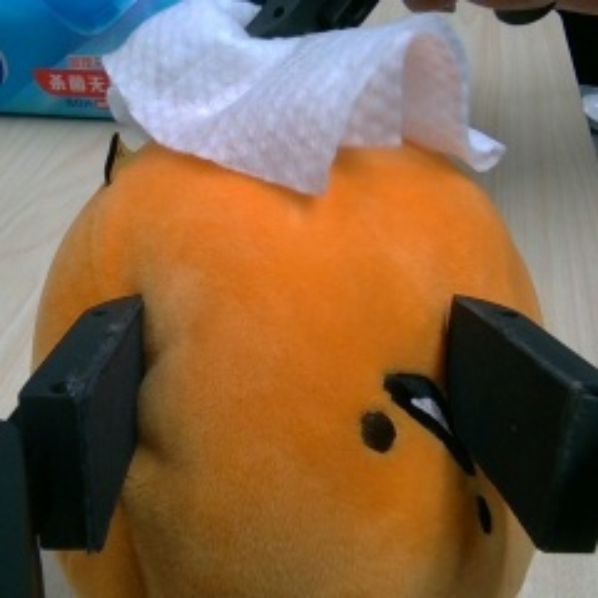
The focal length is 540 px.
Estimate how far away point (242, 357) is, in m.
0.086
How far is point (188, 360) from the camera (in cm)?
8.7
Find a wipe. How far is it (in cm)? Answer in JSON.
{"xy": [250, 103], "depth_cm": 11.5}
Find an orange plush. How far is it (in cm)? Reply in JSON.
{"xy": [297, 494], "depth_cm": 8.0}
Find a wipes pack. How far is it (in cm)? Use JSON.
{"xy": [1, 56], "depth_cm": 25.6}
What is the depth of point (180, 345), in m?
0.089
